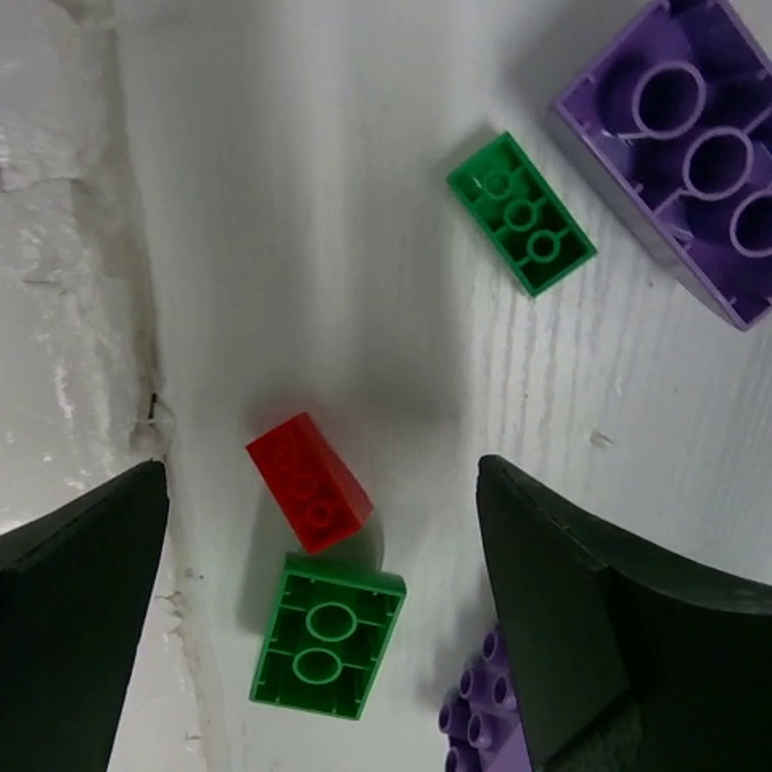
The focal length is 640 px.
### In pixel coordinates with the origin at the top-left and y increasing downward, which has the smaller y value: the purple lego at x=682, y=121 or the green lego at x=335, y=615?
The purple lego

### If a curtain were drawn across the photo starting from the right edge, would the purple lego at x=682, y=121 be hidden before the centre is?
Yes

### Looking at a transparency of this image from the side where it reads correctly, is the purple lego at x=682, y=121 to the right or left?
Right

